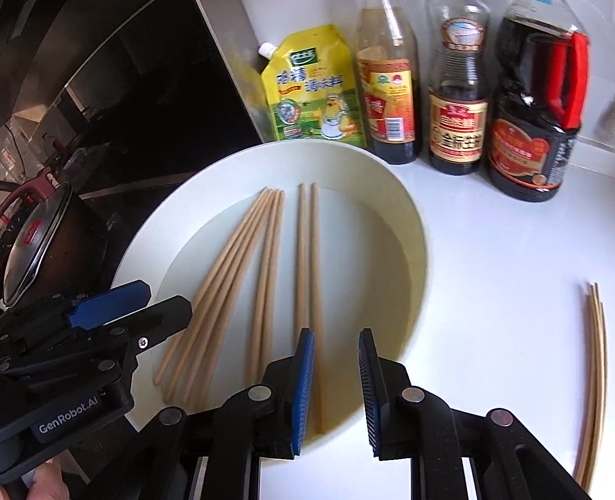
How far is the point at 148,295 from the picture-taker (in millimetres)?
172

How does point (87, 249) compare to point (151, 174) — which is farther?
point (151, 174)

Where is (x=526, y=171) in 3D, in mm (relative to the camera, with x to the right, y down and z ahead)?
(217, -85, 222)

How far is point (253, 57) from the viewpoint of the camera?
31.2 centimetres

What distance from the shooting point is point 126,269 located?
0.850 ft

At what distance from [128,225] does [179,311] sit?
0.361 m

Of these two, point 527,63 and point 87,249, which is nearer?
point 527,63

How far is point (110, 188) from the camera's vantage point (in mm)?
600

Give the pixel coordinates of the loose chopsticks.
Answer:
[594, 375]

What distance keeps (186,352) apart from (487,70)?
0.394 metres

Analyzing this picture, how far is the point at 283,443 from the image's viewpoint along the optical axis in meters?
0.063

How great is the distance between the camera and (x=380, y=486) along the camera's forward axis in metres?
0.152

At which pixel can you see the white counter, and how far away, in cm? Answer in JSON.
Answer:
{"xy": [497, 281], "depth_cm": 21.4}

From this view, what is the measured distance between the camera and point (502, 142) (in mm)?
229

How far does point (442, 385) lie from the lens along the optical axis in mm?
184

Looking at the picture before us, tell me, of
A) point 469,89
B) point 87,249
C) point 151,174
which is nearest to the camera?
point 469,89

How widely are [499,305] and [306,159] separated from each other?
0.750 ft

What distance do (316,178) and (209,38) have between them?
20.9 cm

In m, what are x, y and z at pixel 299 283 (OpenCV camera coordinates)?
(-0.007, 0.028, 0.239)
